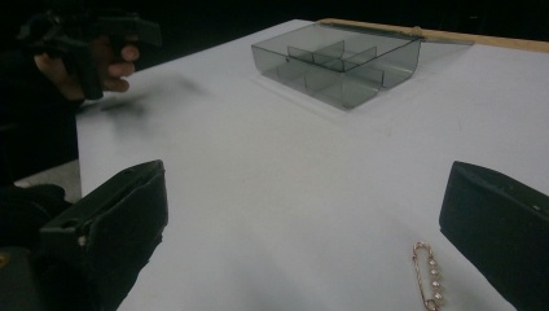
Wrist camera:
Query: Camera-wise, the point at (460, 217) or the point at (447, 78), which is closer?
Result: point at (460, 217)
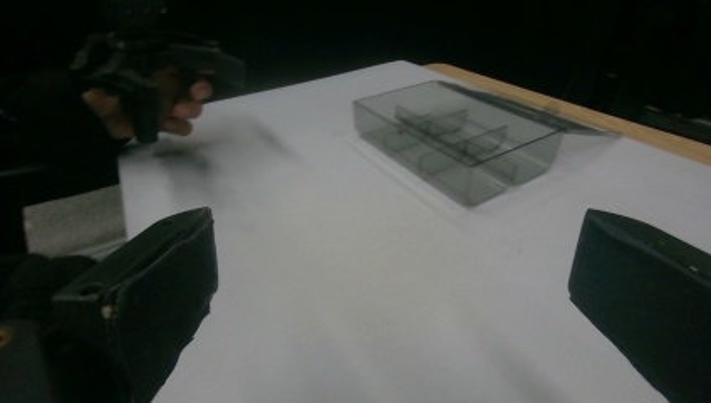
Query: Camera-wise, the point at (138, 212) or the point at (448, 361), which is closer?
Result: point at (448, 361)
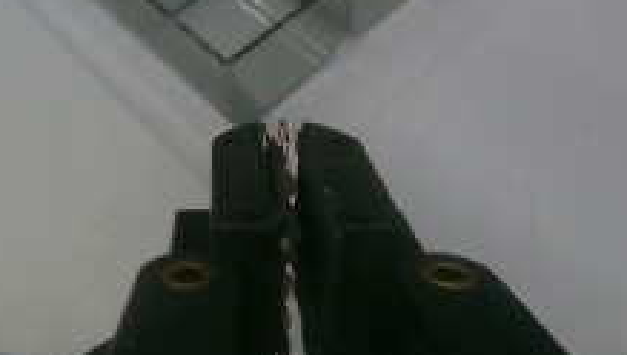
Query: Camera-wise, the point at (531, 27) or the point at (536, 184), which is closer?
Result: point at (536, 184)
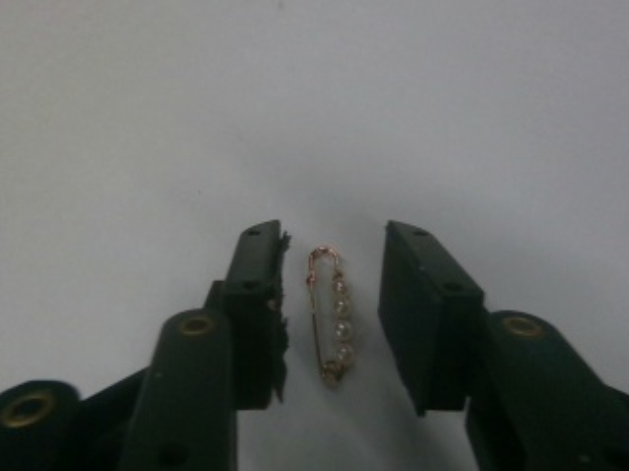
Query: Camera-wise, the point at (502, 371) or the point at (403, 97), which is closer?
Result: point at (502, 371)
